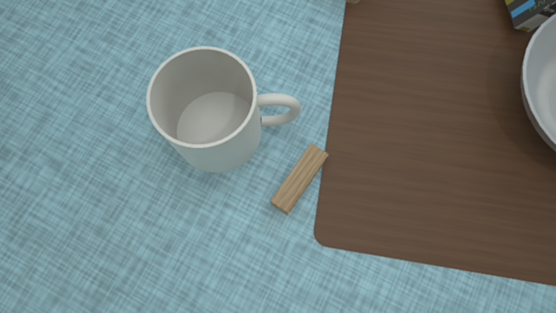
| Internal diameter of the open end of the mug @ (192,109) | 82 millimeters |
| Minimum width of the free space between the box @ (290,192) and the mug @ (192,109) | 27 millimeters |
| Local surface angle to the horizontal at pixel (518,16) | 62° |
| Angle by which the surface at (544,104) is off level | 7° |
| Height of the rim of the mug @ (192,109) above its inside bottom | 80 millimeters |
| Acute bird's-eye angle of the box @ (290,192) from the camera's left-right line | 55° |
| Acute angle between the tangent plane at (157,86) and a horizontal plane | 90° |
